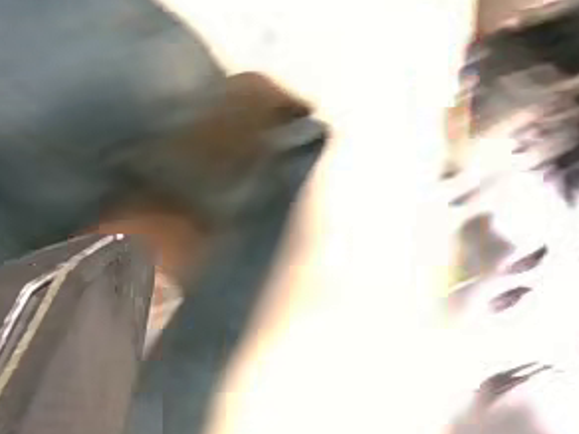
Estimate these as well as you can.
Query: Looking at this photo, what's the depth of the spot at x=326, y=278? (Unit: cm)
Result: 39.3
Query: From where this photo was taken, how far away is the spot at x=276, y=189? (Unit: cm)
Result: 37.5
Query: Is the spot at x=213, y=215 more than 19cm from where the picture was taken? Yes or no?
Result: yes
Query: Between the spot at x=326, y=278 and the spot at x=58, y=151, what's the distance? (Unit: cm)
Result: 14.5
